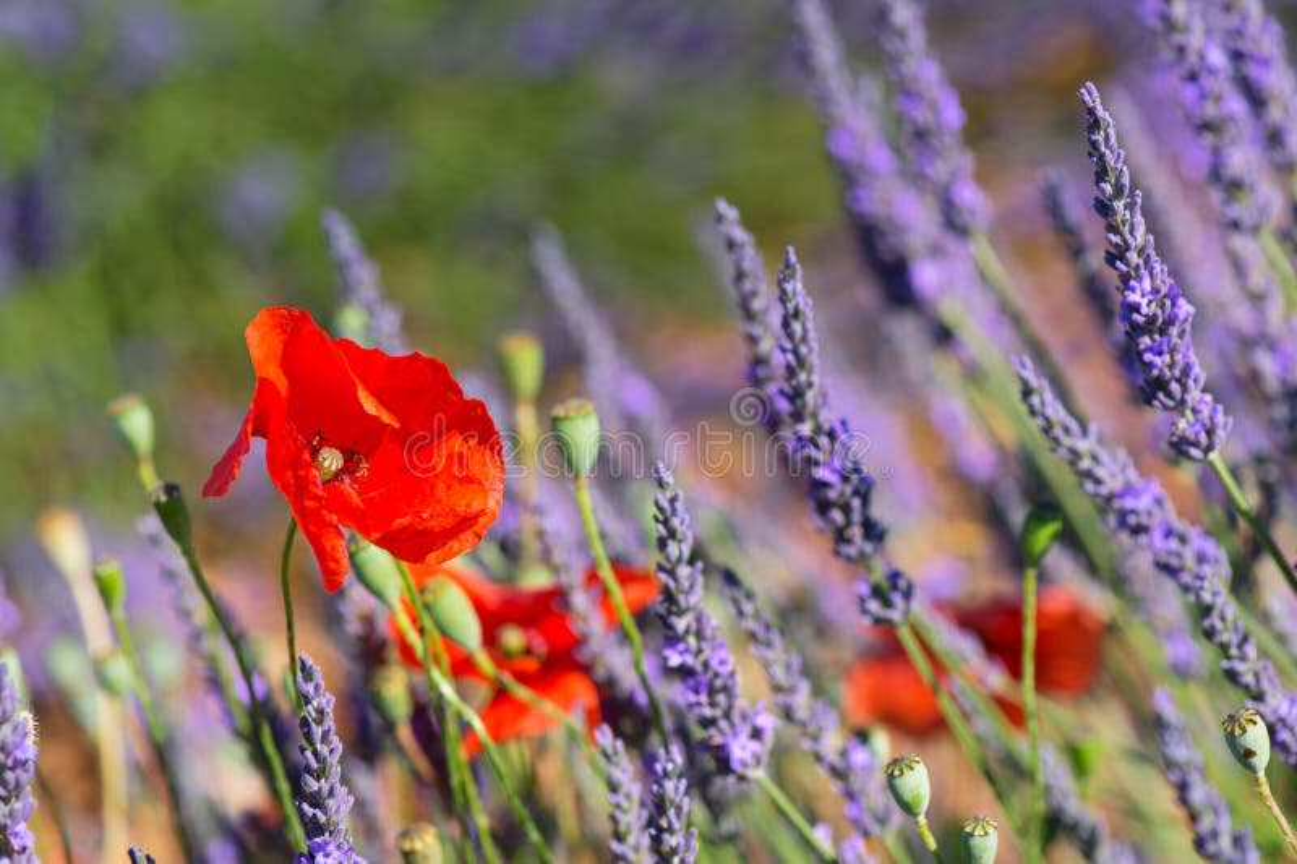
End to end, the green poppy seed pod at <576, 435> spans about 1.5 cm.
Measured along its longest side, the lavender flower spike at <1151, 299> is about 6.9 cm.
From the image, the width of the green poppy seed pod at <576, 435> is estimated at 0.9 cm.
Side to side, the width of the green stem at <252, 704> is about 0.2 cm.
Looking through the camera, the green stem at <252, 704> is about 41.6 cm away.
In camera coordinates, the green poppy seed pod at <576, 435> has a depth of 43.0 cm.
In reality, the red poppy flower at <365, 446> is 5.4 cm wide.
